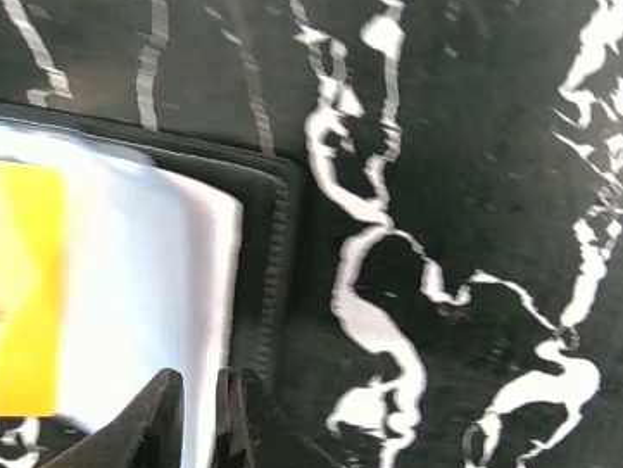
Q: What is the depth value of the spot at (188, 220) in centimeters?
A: 16.8 cm
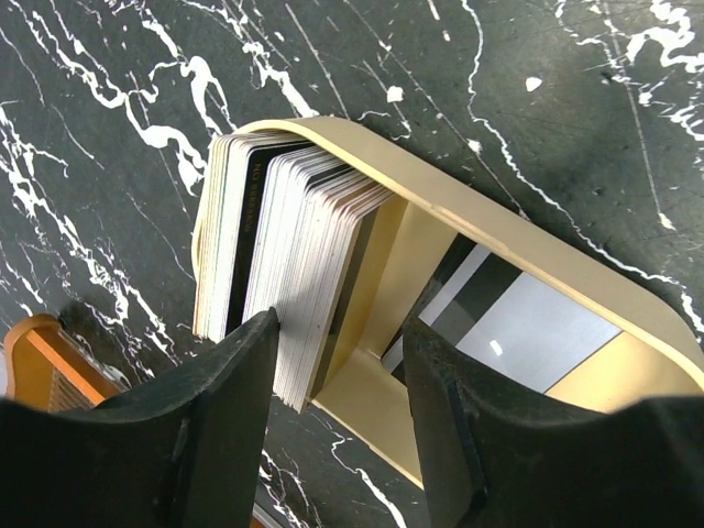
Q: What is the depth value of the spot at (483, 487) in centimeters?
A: 6.4 cm
